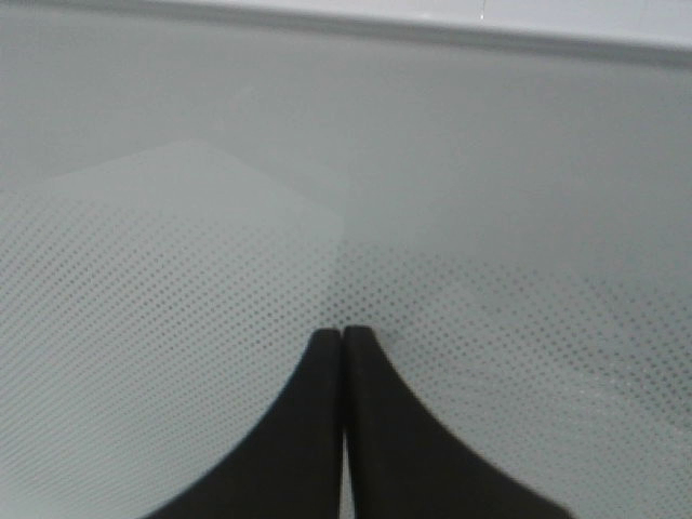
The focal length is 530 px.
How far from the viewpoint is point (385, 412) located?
8.2 centimetres

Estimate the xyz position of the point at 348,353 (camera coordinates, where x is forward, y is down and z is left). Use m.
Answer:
(0.103, 0.023, -0.001)

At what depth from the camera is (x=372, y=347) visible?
0.346 feet

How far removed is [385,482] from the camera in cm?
6.4

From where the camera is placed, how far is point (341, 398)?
0.094 metres

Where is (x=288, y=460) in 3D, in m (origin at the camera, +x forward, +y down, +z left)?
(0.071, 0.029, 0.007)

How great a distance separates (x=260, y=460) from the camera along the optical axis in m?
0.071

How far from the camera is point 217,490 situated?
0.065 m

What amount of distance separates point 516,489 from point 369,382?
0.034 metres

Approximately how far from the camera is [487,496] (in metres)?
0.060

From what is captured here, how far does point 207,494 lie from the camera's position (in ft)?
0.211

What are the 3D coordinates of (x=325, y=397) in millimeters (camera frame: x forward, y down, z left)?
(88, 27, 3)

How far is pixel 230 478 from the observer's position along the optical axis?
67mm
